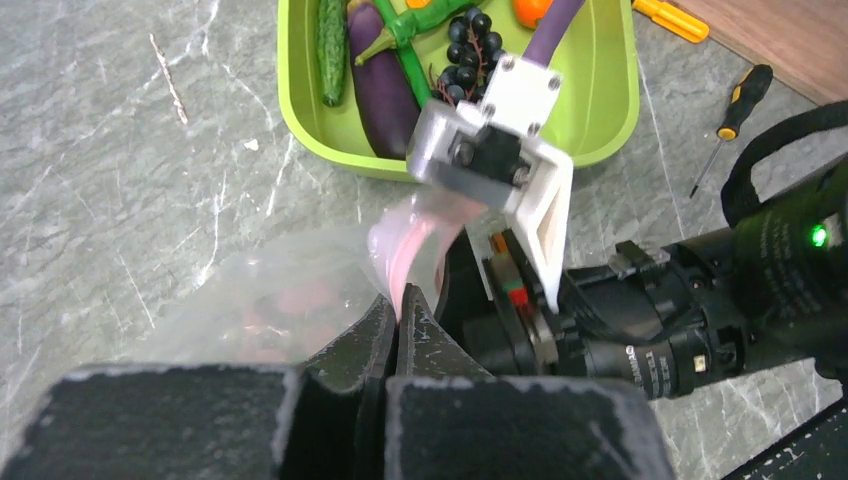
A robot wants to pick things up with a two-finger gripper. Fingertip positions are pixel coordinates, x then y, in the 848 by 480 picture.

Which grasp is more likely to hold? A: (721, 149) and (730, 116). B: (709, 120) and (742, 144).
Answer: B

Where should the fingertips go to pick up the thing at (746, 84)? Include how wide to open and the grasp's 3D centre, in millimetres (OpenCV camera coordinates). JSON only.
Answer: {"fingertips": [[718, 94], [759, 116]], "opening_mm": 44, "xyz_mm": [310, -135, 420]}

